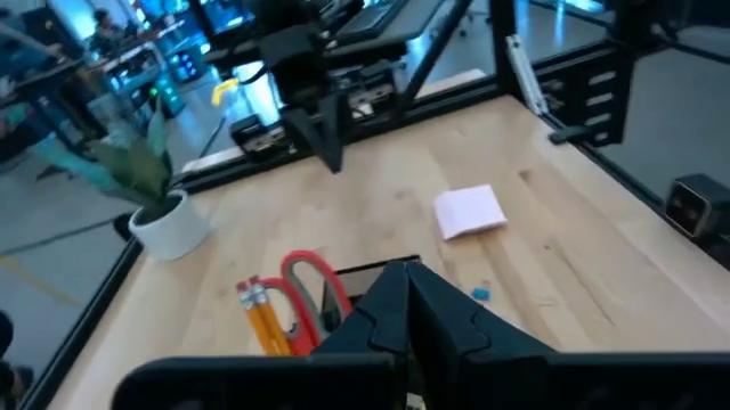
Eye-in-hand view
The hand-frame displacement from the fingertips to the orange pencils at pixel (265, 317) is 81 mm left, 100 mm down and 115 mm forward.
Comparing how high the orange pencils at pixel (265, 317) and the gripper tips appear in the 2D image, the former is lower.
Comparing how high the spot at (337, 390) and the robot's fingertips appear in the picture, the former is lower.
